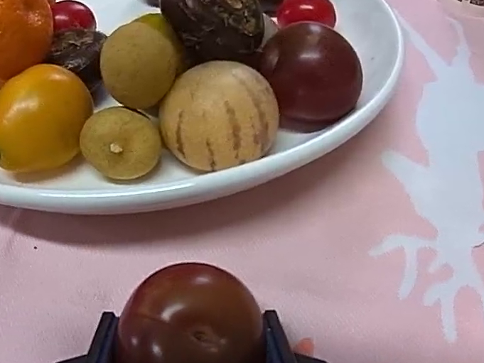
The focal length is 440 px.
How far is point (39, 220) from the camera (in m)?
0.16
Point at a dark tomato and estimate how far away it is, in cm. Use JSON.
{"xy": [189, 348], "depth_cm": 9.7}
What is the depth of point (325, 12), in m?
0.20
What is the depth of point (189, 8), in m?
0.14
